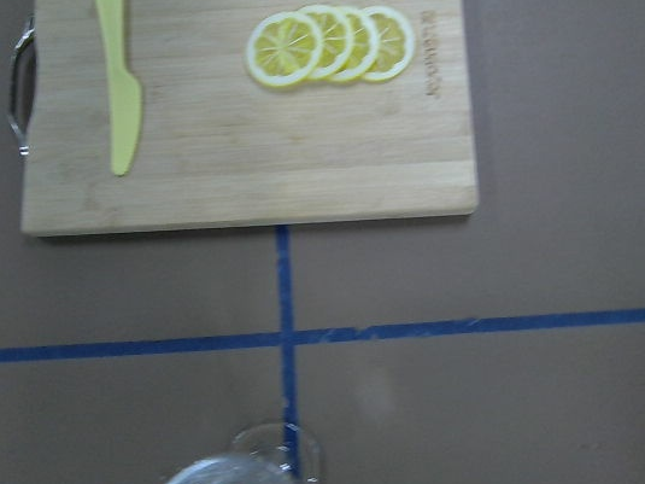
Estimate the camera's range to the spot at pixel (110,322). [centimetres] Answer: It's about 41.0 cm away.
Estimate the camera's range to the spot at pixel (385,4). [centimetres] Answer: It's about 43.0 cm away.
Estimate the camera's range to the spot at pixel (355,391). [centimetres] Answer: It's about 39.5 cm away.
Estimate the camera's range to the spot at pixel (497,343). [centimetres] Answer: It's about 39.7 cm away.
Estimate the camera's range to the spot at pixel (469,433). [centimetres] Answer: It's about 38.6 cm away.
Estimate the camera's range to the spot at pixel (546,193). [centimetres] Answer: It's about 41.5 cm away.
